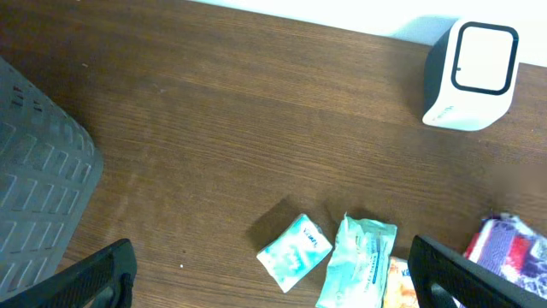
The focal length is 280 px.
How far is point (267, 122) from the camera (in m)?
0.396
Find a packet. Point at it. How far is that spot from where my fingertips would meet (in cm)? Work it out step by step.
Where the fingertips would meet: pixel (271, 253), depth: about 9.5 cm
Packet: pixel (354, 287), depth: about 30.0 cm
Forward = object depth - fingertip depth = 30.0 - 9.5 = 20.5 cm
Right of the fingertips: about 8.8 cm
Down from the fingertips: about 11.0 cm
Distance = sqrt(forward^2 + right^2 + down^2) = sqrt(20.5^2 + 8.8^2 + 11.0^2) = 24.9 cm
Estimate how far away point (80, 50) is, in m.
0.421
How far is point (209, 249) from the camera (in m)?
0.343
